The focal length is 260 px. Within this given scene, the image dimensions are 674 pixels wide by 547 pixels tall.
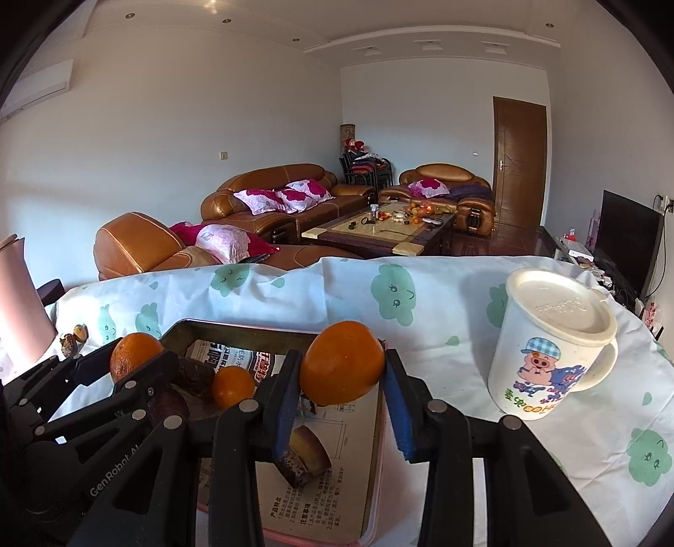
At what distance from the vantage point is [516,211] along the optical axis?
3.28m

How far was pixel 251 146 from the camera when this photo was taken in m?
2.62

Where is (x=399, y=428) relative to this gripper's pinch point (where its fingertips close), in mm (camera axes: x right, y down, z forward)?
(19, 10, -53)

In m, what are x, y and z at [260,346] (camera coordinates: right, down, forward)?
(-0.072, 0.051, 0.222)

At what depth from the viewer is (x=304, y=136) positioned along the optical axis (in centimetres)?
328.4

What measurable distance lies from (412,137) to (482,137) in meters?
1.16

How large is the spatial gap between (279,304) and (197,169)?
2663mm

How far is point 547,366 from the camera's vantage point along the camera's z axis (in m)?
0.12

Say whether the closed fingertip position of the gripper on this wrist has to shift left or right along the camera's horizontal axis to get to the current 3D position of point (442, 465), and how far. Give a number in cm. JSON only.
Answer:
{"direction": "right", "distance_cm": 2.4}

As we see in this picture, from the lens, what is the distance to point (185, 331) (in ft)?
0.73

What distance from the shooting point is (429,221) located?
5.863 feet

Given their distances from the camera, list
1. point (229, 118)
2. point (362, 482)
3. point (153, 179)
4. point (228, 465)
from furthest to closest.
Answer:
point (229, 118) → point (153, 179) → point (362, 482) → point (228, 465)

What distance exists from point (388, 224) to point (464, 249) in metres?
1.34

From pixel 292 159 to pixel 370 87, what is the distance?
202.5 cm

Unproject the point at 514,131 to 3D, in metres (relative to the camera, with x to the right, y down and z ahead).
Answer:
(2.670, -2.414, 2.712)

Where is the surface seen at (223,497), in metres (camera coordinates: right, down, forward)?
(-0.025, 0.045, 0.038)

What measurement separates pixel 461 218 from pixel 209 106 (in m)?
3.17

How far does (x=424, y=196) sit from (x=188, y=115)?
293.7cm

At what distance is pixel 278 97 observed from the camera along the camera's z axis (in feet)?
8.77

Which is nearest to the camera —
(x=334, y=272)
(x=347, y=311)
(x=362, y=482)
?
(x=362, y=482)

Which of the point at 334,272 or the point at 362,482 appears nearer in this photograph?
the point at 362,482

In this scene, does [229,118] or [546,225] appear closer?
[229,118]

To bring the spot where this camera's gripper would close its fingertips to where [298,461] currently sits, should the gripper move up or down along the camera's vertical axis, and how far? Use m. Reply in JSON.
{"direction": "down", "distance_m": 0.058}

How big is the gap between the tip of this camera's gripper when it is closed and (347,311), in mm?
111

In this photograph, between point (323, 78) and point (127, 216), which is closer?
point (127, 216)

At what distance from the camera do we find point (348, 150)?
3723 mm

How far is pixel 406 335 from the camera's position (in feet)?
0.77
